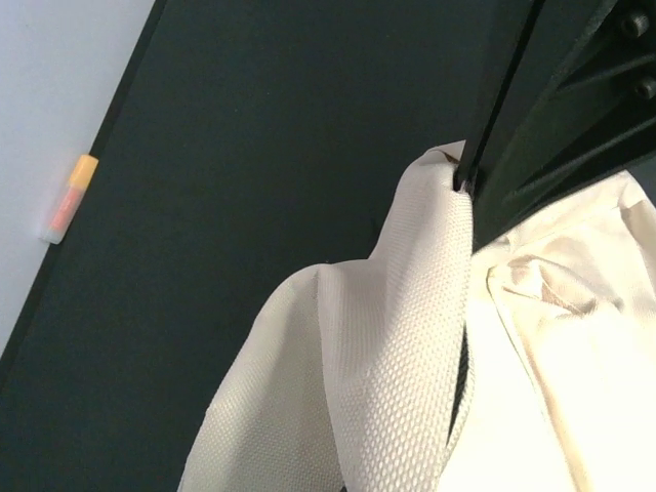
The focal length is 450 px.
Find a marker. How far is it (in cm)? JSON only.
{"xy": [86, 164], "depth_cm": 55.5}
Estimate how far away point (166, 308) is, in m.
0.48
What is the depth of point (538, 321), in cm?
29.3
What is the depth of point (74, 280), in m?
0.52
